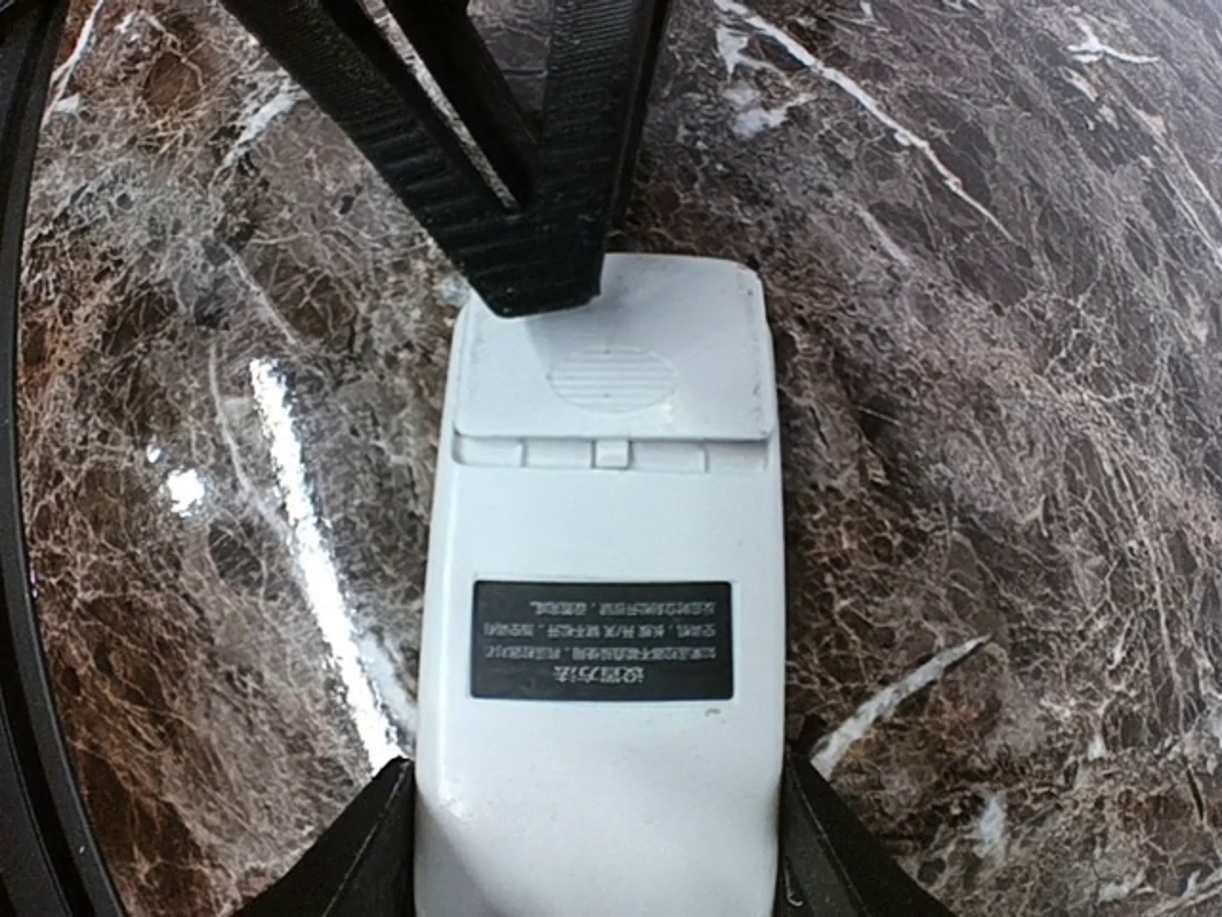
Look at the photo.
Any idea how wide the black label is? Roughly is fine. 16 mm
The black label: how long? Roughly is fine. 36 mm
